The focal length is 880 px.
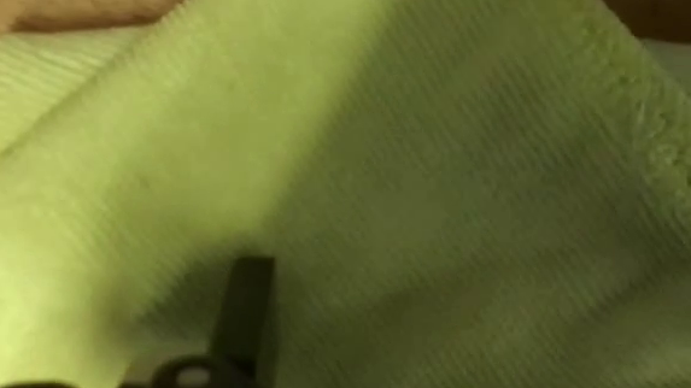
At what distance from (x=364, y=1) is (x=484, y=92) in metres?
0.03

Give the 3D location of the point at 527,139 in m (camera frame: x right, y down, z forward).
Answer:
(0.033, -0.010, 0.158)

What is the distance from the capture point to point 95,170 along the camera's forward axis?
5.98 inches

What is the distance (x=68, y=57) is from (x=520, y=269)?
91mm

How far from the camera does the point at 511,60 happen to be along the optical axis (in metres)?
0.15

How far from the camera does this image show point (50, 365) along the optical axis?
0.16 m

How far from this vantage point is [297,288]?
0.530 feet

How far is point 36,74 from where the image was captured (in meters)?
0.16

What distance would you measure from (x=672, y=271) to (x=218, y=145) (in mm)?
87

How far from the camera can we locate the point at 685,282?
0.17 m

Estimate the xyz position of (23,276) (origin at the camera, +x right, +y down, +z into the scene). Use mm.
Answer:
(-56, 14, 155)

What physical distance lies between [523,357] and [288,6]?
7.8cm

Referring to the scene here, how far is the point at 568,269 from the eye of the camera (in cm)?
16.5

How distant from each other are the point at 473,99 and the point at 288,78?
0.107 feet

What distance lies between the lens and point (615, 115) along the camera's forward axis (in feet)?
0.51

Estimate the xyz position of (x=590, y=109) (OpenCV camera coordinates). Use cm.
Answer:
(4.3, -1.5, 15.6)

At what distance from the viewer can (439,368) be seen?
16.6 centimetres

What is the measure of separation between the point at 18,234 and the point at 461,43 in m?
0.08
